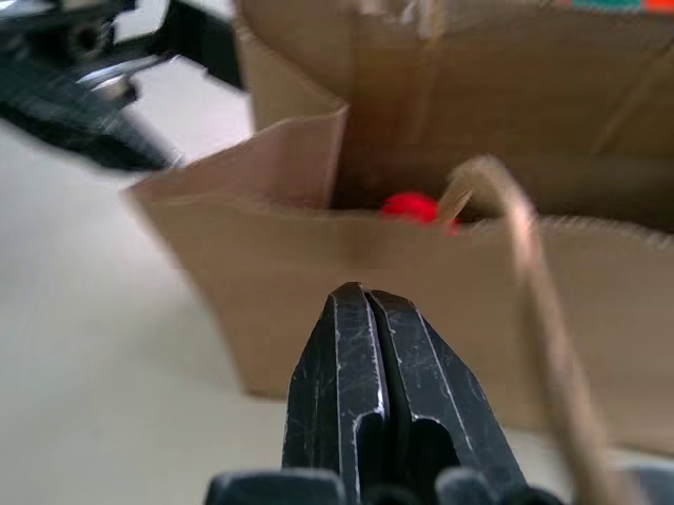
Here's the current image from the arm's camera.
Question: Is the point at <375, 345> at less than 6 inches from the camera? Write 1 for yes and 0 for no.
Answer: 1

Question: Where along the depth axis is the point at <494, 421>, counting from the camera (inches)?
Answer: 2.3 inches

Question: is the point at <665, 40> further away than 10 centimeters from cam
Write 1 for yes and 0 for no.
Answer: 1

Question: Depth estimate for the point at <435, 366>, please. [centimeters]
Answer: 6.4 centimeters

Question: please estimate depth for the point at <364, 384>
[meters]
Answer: 0.060 meters

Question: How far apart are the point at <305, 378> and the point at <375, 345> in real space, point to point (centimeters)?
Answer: 1.2 centimeters

